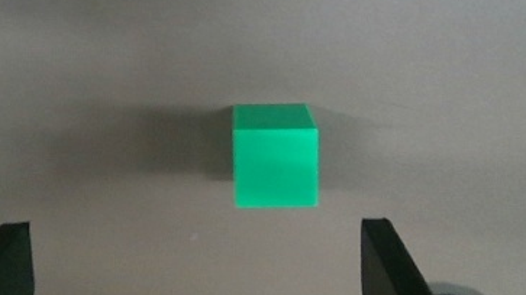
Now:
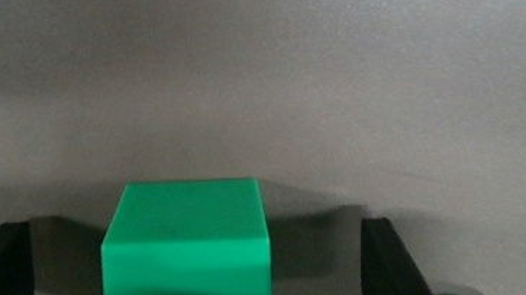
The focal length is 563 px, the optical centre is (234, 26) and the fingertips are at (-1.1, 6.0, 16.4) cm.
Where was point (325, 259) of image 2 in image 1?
[337, 146]
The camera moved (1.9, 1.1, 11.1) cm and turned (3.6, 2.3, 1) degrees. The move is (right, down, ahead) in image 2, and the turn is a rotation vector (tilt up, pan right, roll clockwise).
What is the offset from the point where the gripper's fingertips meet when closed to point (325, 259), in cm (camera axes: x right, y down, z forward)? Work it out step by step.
In image 1: (337, 146)
Lens distortion: small
With the camera's turn undone = (337, 146) rotated by (-3.6, -2.3, -1) degrees = (318, 181)
Parallax in y = 181 - 259 = -78 px
Pixels from centre = 181 - 26 = 155 px
Depth = (focal length * move down - pixels from centre * move ahead) / parallax = (563 * 1.1 - 155 * 11.1) / (-78) = (619.3 - 1720.5) / (-78) = -1101.2 / (-78) = 14.1 cm
Right of the camera = (x - centre x) * depth / focal length = (325 - 234) * 14.1 / 563 = 2.3 cm
Down from the camera = (y - centre y) * depth / focal length = (259 - 26) * 14.1 / 563 = 5.8 cm
From the fingertips = (right, down, depth) - fingertips = (2.3, 5.8, 14.1) - (-1.1, 6.0, 16.4) = (3.4, -0.2, -2.3) cm
Would closing now pinch that exact spot? maybe
